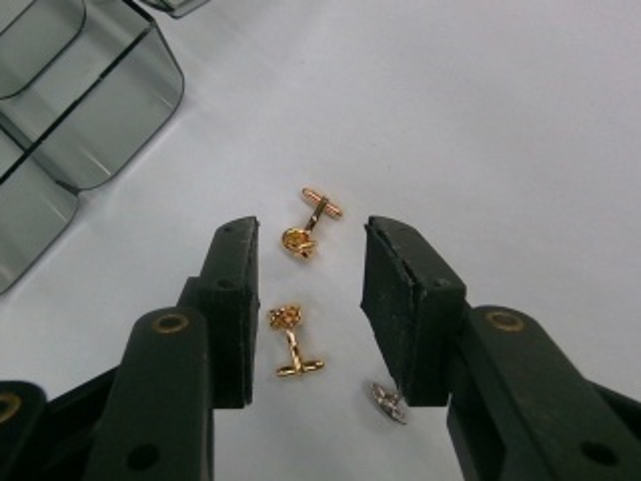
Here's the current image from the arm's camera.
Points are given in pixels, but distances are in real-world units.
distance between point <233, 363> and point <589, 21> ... 19.4cm
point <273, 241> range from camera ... 16.4cm
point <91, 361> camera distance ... 15.6cm
